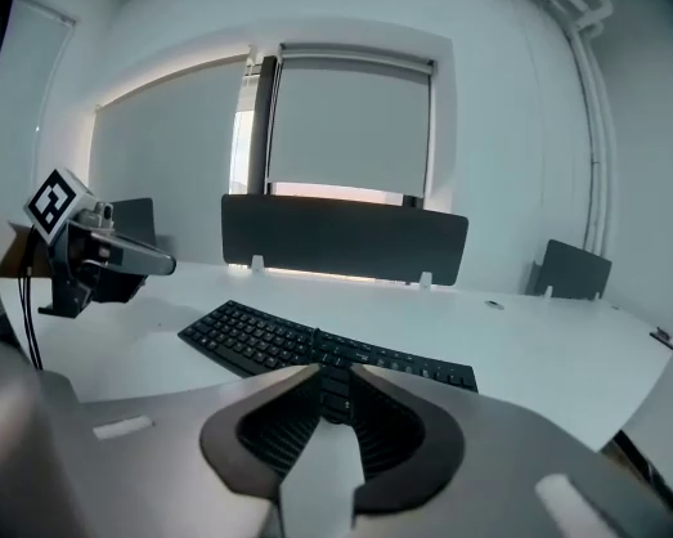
Operator: Where in the image can you see the keyboard?
Robot: [303, 343]
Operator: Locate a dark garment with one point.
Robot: Not in frame
Operator: Tell me the distance from the viewpoint to the spot at [487, 140]. Round it.
Robot: About 54 cm
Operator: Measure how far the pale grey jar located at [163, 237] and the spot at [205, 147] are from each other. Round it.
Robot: No pale grey jar visible
